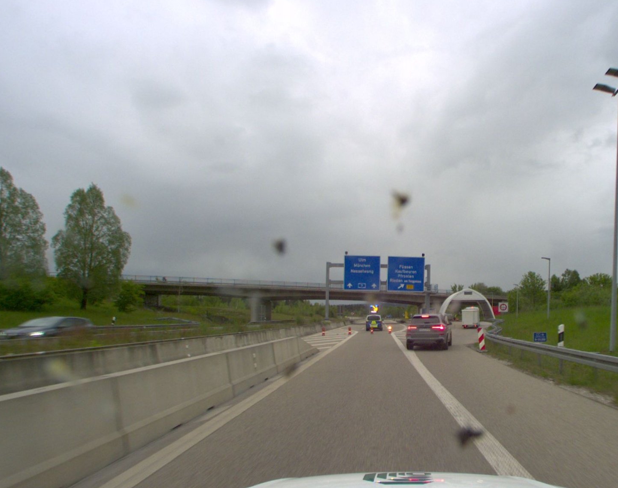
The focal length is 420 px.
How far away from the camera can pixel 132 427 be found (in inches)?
201

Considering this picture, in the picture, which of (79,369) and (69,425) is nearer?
(69,425)

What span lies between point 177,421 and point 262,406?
1529 mm

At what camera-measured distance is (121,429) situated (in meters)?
4.94

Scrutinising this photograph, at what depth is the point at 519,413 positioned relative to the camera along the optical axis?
221 inches

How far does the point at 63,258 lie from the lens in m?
51.9

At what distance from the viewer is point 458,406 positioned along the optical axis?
638 cm

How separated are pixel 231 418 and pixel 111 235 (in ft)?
176

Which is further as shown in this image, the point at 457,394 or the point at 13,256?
the point at 13,256

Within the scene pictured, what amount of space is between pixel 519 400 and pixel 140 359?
10.3 meters

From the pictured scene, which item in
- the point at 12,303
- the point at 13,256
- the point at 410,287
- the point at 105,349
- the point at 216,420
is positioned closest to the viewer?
the point at 216,420

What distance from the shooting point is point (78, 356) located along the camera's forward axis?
10.4 m

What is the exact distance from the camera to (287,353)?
13305 millimetres

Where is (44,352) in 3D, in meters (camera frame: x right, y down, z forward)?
(-5.39, 2.33, 9.80)

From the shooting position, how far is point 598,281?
211 feet

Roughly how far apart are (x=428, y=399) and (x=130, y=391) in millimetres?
4809

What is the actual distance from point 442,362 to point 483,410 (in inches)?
293

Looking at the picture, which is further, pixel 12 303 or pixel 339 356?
pixel 12 303

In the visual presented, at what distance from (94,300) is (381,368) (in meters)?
60.5

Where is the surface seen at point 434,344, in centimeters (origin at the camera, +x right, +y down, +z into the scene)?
(573, 441, 1773)

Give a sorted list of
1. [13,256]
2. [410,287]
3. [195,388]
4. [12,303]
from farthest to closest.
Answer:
1. [410,287]
2. [13,256]
3. [12,303]
4. [195,388]

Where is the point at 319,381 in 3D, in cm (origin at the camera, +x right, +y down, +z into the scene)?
(30, 331, 1002)

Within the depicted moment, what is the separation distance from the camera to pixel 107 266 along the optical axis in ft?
178
